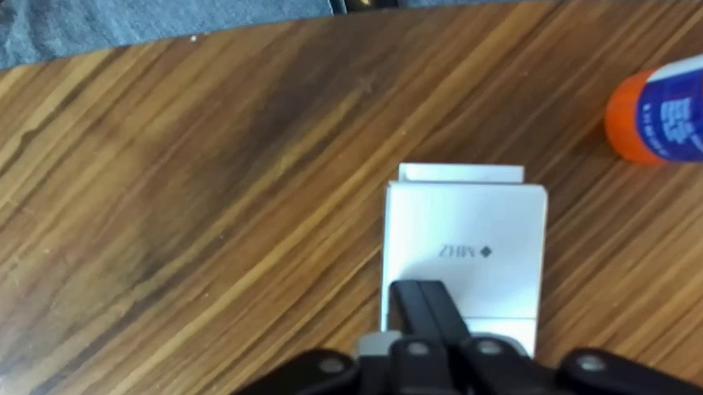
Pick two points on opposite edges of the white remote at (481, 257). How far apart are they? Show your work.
Actual span ≈ 4.4 cm
Edge pixels: (382, 250), (543, 262)
Span in pixels = sqrt((543 - 382)^2 + (262 - 250)^2) = 161 px
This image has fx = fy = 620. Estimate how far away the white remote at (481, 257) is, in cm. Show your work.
Distance from the camera = focal length * actual span / span in pixels = 620 * 4.4 / 161 = 16.9 cm
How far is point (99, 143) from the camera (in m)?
0.179
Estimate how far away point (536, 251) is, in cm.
16.8
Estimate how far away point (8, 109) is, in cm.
17.7
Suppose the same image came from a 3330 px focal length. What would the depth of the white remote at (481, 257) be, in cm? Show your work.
Distance from the camera = focal length * actual span / span in pixels = 3330 * 4.4 / 161 = 91.0 cm
